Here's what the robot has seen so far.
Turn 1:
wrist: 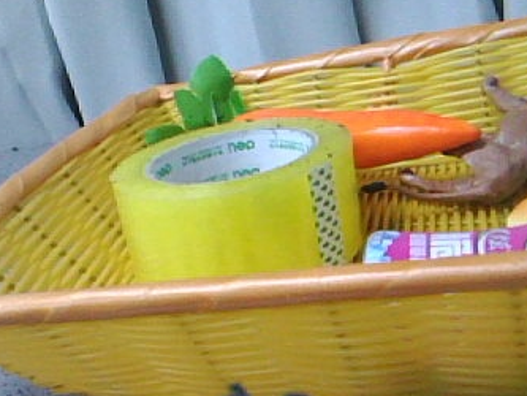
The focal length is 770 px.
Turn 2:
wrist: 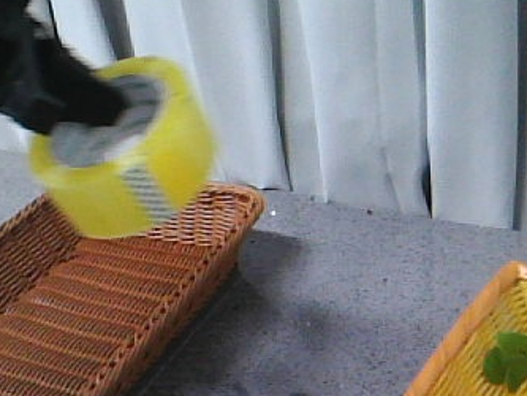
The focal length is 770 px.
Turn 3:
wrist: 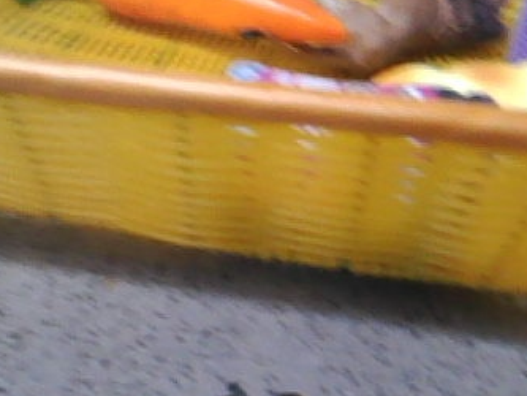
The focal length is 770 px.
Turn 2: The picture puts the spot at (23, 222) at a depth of 75.4 centimetres.
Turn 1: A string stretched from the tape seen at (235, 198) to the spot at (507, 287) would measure 14.8 centimetres.
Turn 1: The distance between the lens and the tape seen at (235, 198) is 31.0 centimetres.
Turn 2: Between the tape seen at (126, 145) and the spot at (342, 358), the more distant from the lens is the spot at (342, 358).
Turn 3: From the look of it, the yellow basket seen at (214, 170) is 19.8 centimetres from the camera.
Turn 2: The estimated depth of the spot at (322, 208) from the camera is 81.4 centimetres.
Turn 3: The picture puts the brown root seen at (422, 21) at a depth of 37.4 centimetres.
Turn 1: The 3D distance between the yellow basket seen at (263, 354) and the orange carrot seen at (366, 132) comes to 18.6 centimetres.
